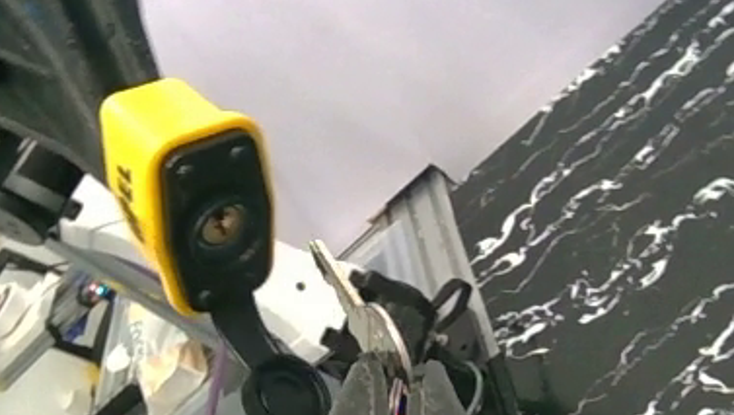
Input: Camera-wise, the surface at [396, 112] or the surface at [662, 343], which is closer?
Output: The surface at [662, 343].
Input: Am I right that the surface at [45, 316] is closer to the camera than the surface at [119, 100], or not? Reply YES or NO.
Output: NO.
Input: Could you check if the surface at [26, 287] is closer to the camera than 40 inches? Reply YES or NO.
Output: NO.
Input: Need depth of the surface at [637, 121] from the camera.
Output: 28.2 inches.
